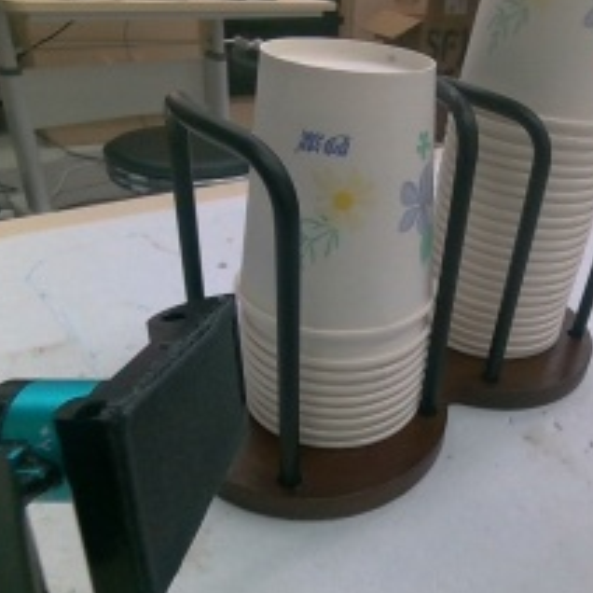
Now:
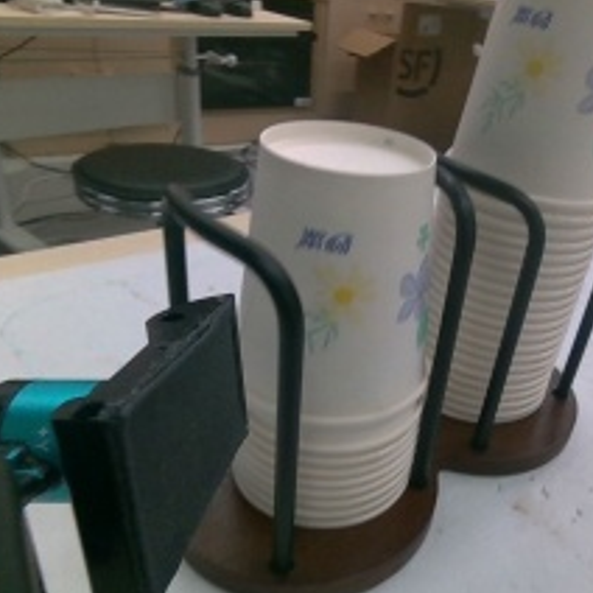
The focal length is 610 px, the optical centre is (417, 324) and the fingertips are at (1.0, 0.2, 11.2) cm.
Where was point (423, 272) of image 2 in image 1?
[425, 182]
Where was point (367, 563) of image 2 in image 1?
[375, 481]
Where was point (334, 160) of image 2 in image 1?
[331, 63]
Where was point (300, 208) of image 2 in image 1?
[298, 109]
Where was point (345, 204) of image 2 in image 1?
[343, 105]
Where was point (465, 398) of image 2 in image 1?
[473, 331]
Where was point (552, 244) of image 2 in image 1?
[560, 167]
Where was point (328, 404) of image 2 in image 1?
[330, 316]
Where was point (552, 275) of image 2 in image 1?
[561, 201]
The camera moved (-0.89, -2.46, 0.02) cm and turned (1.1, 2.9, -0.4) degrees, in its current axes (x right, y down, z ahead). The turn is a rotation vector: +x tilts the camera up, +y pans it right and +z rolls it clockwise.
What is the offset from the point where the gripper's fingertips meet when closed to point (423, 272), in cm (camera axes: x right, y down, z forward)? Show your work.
In image 1: (425, 182)
Lens distortion: small
With the camera's turn undone = (425, 182) rotated by (-1.1, -2.9, 0.4) degrees = (395, 194)
Shift in y = 194 - 272 = -78 px
Pixels from centre = 194 - 324 = -130 px
Depth = (focal length * move down - pixels from centre * move ahead) / shift = (610 * (-2.46) - (-130) * 0.02) / (-78) = (-1500.6 - (-2.6)) / (-78) = -1498 / (-78) = 19.2 cm
Right of the camera = (x - centre x) * depth / focal length = (423 - 417) * 19.2 / 610 = 0.2 cm
Down from the camera = (y - centre y) * depth / focal length = (272 - 324) * 19.2 / 610 = -1.6 cm
Offset = (right, down, depth) - fingertips = (0.2, -1.6, 19.2) - (1.0, 0.2, 11.2) = (-0.8, -1.8, 8.0) cm
If I closed now, would that point be between the fingertips? no
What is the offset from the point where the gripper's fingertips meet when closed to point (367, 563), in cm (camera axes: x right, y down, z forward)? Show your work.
In image 1: (375, 481)
Lens distortion: small
With the camera's turn undone = (375, 481) rotated by (-1.1, -2.9, 0.4) degrees = (342, 494)
Shift in y = 494 - 563 = -69 px
Pixels from centre = 494 - 324 = 170 px
Depth = (focal length * move down - pixels from centre * move ahead) / shift = (610 * (-2.46) - 170 * 0.02) / (-69) = (-1500.6 - 3.4) / (-69) = -1504 / (-69) = 21.8 cm
Right of the camera = (x - centre x) * depth / focal length = (367 - 417) * 21.8 / 610 = -1.8 cm
Down from the camera = (y - centre y) * depth / focal length = (563 - 324) * 21.8 / 610 = 8.5 cm
Offset = (right, down, depth) - fingertips = (-1.8, 8.5, 21.8) - (1.0, 0.2, 11.2) = (-2.8, 8.3, 10.6) cm
If I closed now, would that point be between the fingertips? no
